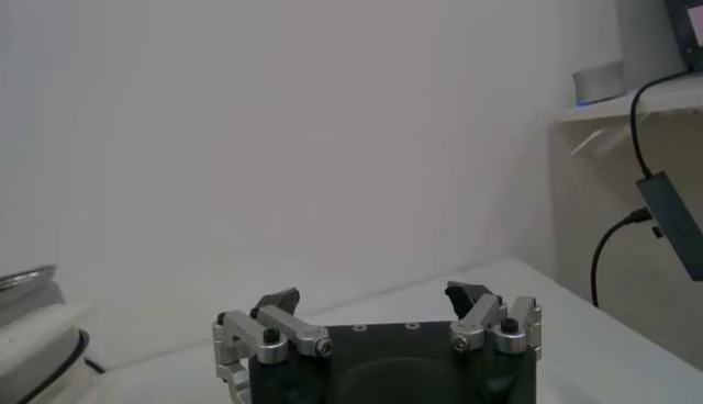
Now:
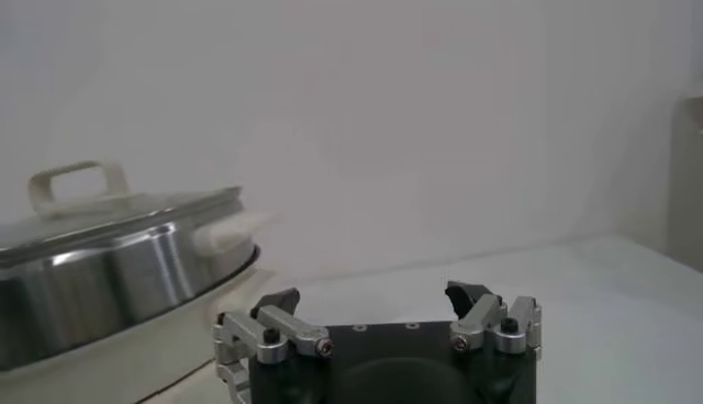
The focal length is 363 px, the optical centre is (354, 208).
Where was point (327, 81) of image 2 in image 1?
[195, 117]
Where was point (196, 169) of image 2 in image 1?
[41, 226]
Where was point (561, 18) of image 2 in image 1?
[436, 44]
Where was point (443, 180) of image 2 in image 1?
[336, 216]
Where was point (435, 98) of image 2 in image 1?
[317, 130]
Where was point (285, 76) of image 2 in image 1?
[143, 112]
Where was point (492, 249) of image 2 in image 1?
[395, 283]
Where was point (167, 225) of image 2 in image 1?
out of view
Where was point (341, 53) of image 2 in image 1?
[207, 84]
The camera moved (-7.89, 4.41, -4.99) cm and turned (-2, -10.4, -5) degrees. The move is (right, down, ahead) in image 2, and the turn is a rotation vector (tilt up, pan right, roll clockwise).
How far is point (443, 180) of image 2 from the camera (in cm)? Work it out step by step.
Match in image 1: (336, 216)
Lens distortion: small
With the camera's turn undone = (336, 216) rotated by (2, 10.4, 5) degrees = (402, 205)
Disparity in x = 402 - 443 = -41 px
Pixels from centre = 402 - 354 = 48 px
Depth = (focal length × move right - pixels from centre × move ahead) / disparity = (363 × (-7.89) - 48 × (-4.99)) / (-41) = (-2864.07 - (-239.52)) / (-41) = -2624.55 / (-41) = 64.0 cm
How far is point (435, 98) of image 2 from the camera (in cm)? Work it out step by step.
Match in image 1: (317, 130)
Lens distortion: small
With the camera's turn undone = (317, 130) rotated by (2, 10.4, 5) degrees = (391, 117)
Disparity in x = 391 - 435 = -44 px
Pixels from centre = 391 - 354 = 37 px
Depth = (focal length × move right - pixels from centre × move ahead) / disparity = (363 × (-7.89) - 37 × (-4.99)) / (-44) = (-2864.07 - (-184.63)) / (-44) = -2679.44 / (-44) = 60.9 cm
